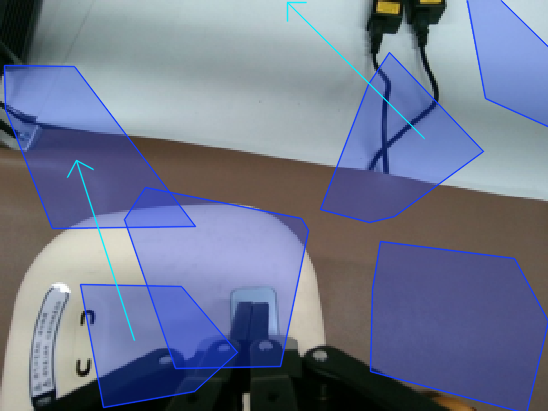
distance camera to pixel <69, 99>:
45.0 centimeters.
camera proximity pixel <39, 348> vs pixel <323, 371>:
Pixel <323, 371>.
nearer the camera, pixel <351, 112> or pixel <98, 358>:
Pixel <98, 358>.
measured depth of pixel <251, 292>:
18.0 centimeters.
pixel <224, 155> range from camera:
41.0 centimeters.
